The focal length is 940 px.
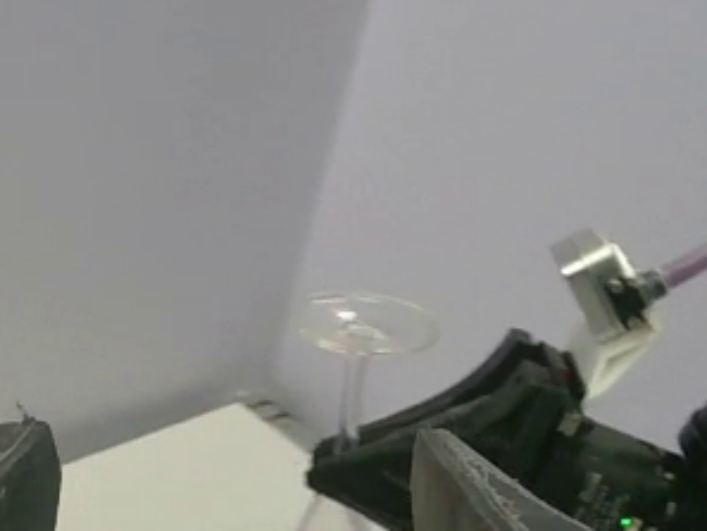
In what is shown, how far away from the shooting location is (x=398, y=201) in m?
1.017

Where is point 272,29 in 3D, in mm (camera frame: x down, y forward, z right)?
(-224, 905, -79)

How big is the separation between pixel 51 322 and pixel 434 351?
1.329ft

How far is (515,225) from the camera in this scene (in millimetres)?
939

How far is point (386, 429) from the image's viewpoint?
1.476ft

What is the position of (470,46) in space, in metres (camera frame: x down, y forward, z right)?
(-0.212, 0.941, 0.111)

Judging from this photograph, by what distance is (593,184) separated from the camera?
2.910 feet

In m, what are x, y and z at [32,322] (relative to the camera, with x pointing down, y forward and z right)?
(0.053, 0.837, -0.297)

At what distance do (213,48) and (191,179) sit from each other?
0.426 feet

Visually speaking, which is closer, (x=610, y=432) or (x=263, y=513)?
(x=610, y=432)

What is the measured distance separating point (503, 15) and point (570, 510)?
61.1 centimetres

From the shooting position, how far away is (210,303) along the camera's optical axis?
40.24 inches

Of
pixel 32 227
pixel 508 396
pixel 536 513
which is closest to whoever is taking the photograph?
pixel 536 513

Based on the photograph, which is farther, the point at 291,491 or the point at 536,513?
the point at 291,491

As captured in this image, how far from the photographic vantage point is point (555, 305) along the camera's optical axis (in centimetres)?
92.4

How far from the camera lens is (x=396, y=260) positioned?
103.0 cm

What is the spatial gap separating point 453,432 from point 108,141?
1.660 ft

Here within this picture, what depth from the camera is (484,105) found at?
0.941 m

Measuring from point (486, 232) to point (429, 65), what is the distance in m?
0.178

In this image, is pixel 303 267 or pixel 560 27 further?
pixel 303 267

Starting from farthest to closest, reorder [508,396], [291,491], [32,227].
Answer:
[291,491]
[32,227]
[508,396]

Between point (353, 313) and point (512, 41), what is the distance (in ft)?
1.812

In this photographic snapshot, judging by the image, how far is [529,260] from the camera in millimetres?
935
